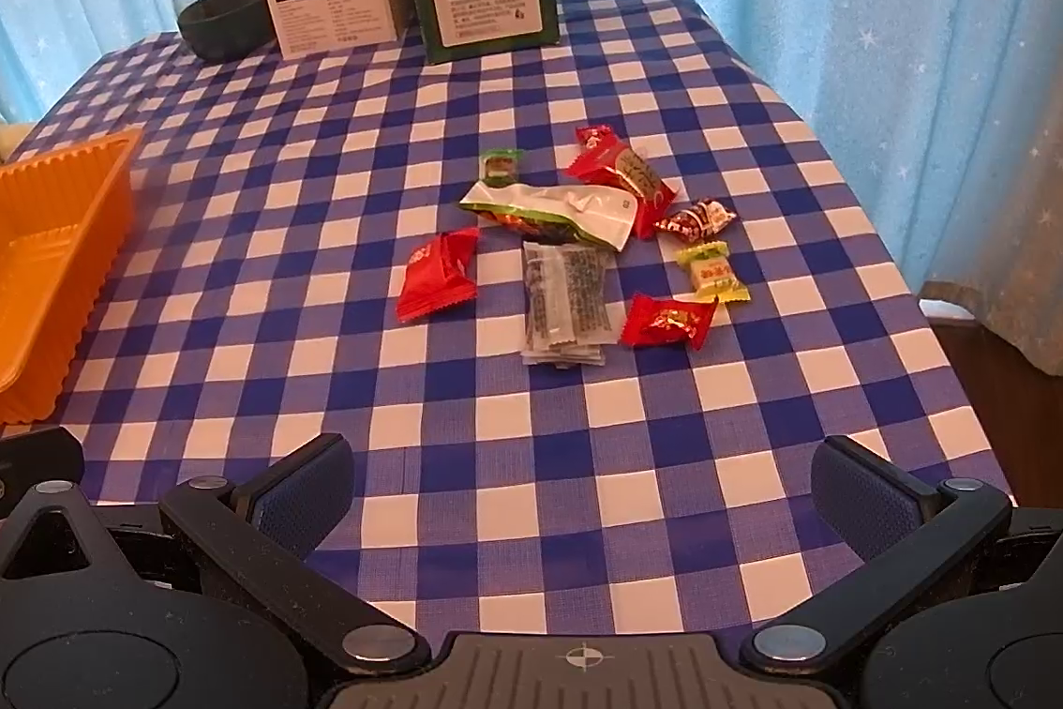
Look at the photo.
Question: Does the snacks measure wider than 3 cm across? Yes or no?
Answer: yes

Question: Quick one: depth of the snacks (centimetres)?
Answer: approximately 40 cm

